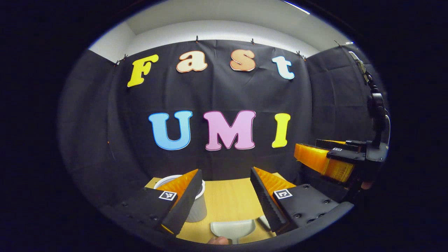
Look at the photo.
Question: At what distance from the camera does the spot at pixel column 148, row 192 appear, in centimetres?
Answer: 6.2 cm.

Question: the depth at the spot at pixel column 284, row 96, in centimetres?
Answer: 50.1 cm.

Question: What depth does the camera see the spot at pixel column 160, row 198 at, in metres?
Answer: 0.059 m.

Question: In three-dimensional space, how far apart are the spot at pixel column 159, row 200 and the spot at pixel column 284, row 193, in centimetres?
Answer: 9.7 cm.

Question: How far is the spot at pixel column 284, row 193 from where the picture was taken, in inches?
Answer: 2.5 in.

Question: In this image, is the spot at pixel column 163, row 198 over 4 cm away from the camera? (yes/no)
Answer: Yes.

